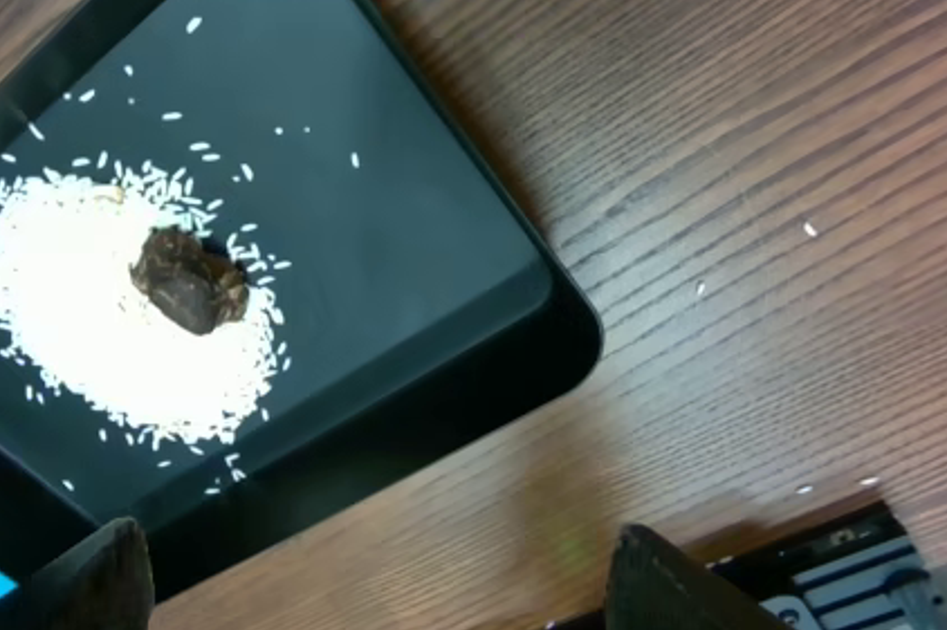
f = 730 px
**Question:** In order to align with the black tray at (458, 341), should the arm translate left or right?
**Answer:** Right

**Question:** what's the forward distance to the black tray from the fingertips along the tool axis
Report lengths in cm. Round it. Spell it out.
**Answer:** Eighteen centimetres

